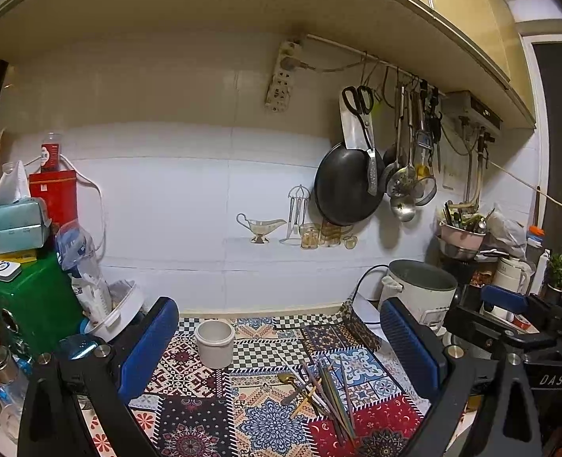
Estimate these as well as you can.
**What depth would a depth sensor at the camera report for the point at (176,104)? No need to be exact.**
~50 cm

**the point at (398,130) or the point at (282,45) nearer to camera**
The point at (282,45)

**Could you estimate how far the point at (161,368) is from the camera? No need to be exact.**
~45 cm

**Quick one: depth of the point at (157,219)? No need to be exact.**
~56 cm

